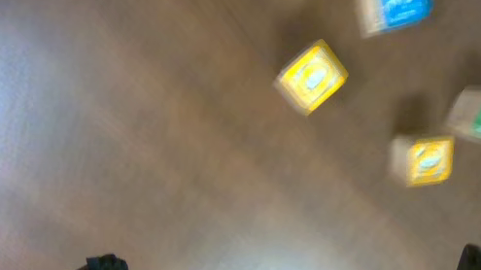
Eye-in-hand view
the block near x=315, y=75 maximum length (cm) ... 4.7
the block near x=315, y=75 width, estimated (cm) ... 3.2
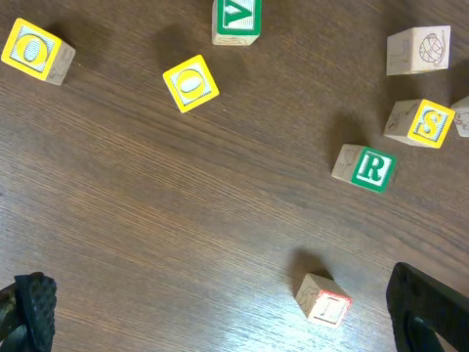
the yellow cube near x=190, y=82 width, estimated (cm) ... 3.0
